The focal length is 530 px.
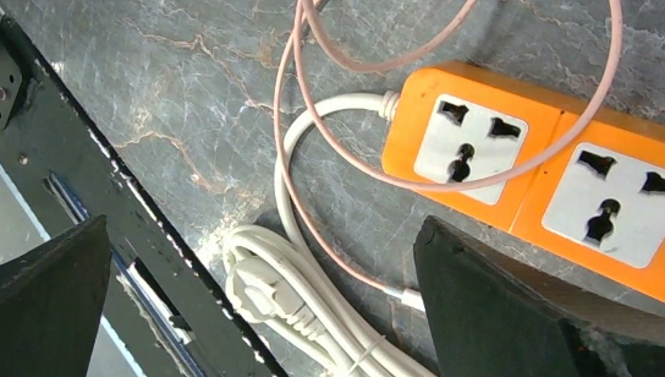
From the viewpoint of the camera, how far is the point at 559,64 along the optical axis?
0.209 m

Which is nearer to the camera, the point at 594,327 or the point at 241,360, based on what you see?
the point at 594,327

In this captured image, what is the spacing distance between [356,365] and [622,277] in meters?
0.128

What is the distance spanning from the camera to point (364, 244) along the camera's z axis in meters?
0.273

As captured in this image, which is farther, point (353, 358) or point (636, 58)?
point (353, 358)

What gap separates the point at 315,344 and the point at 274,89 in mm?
135

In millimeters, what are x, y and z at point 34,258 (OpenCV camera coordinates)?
(-61, 14, 102)

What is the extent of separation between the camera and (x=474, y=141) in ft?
0.660

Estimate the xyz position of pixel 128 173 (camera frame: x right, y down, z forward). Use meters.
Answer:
(-0.140, -0.010, 0.350)

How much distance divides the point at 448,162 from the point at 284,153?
9.4 centimetres

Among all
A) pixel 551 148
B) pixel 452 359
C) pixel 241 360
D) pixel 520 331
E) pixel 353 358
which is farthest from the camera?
pixel 241 360

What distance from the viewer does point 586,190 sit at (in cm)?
18.8

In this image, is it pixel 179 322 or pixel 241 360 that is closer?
pixel 241 360

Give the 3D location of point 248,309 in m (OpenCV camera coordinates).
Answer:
(-0.044, 0.062, 0.273)

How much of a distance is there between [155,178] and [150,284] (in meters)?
0.082

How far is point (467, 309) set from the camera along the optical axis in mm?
115

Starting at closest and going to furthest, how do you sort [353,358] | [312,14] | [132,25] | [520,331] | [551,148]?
[520,331] → [551,148] → [312,14] → [353,358] → [132,25]

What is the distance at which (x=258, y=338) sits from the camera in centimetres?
33.3

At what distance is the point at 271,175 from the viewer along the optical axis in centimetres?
28.9

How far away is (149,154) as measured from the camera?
13.06 inches

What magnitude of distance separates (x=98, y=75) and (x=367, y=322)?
0.234 meters

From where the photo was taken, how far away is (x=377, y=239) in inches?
10.57

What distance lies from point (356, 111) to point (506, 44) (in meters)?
0.072
